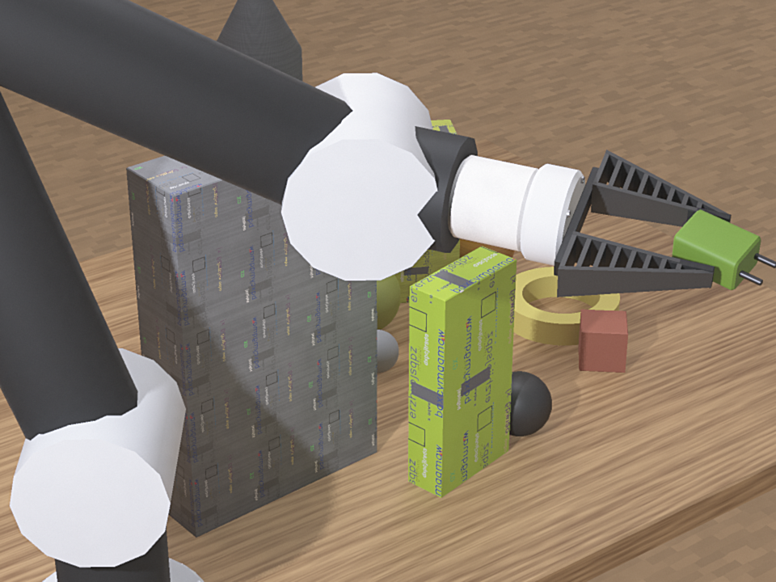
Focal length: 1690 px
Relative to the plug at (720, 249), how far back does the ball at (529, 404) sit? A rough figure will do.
37 centimeters
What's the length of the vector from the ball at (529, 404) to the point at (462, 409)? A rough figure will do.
9 centimeters
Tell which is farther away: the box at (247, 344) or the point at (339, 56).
the point at (339, 56)
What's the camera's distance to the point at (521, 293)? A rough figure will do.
165 centimeters
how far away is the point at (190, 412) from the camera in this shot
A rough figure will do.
129 centimeters
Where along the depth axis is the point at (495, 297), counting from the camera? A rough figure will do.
136 centimeters
